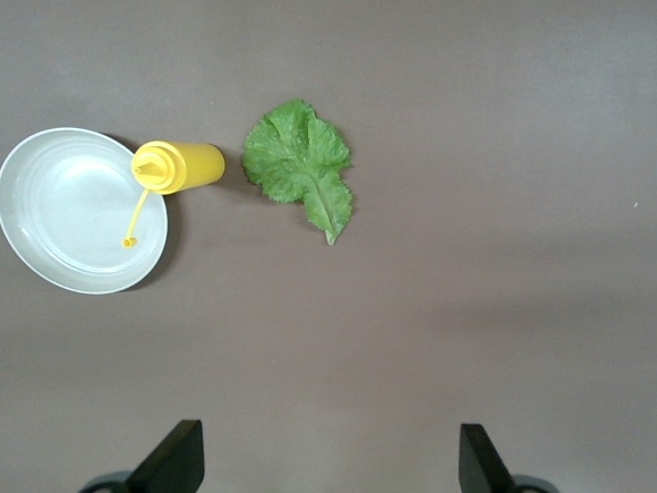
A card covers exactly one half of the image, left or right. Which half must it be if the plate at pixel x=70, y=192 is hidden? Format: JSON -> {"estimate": "left"}
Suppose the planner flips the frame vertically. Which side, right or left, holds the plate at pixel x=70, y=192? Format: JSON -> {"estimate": "left"}
